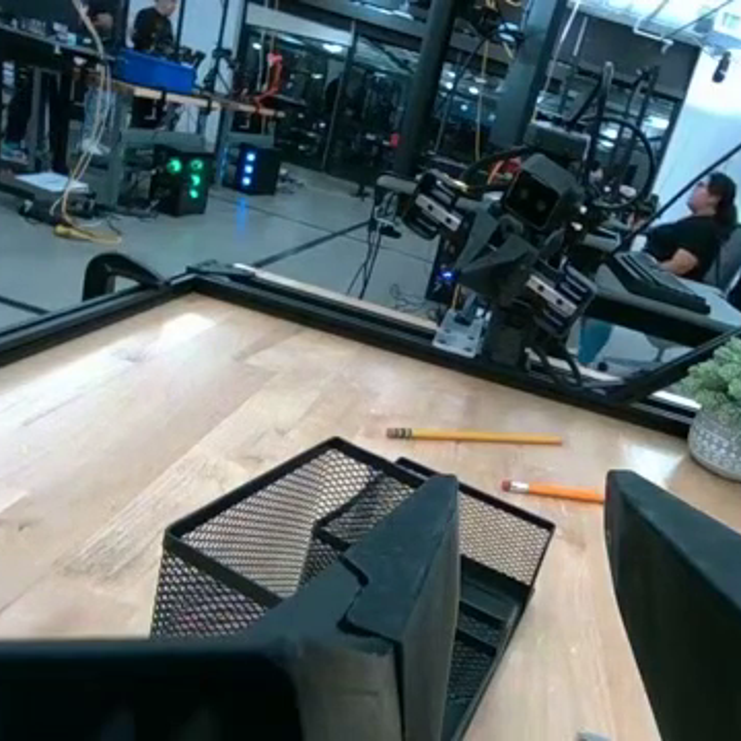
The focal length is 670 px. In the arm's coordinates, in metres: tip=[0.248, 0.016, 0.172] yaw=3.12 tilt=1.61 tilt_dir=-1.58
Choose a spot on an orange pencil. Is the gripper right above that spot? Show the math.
Orange pencil: at (548, 490)
Where the gripper would land: below the image
Error right in the image ≈ 0.107 m
Error up in the image ≈ 0.381 m
Image right, in the arm's axes = (cos(yaw), sin(yaw)) = (cos(3.12), sin(3.12)) = (-1.000, 0.022)
Image up, in the arm's axes = (-sin(yaw), cos(yaw)) = (-0.022, -1.000)
Move = error right · image right + error up · image up = 0.107 · (-1.000, 0.022) + 0.381 · (-0.022, -1.000) = (-0.115, -0.379) m
Target = tip + move = (0.248, 0.016) + (-0.115, -0.379) = (0.133, -0.363) m
Distance to move = √((-0.115)² + (-0.379)²) = 0.396 m
Lined up (within 0.02 m)? 0.396 ≥ 0.02, so no
